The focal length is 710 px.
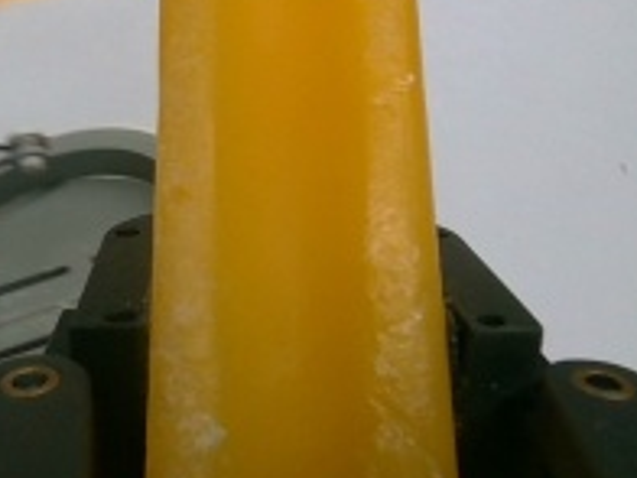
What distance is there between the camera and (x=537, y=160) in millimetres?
275

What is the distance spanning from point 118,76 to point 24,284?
0.095 m

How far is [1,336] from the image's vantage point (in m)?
0.164

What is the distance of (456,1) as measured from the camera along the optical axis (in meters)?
0.298

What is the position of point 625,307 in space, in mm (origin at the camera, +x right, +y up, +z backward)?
(106, -24, -260)

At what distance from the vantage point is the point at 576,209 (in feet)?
0.890

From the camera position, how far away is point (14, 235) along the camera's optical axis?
17.2 cm

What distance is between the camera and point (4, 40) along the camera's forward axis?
0.229 meters

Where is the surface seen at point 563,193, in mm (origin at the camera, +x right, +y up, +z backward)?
(88, 16, -273)

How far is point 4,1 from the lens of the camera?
9.95 inches

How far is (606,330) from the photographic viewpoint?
0.253m

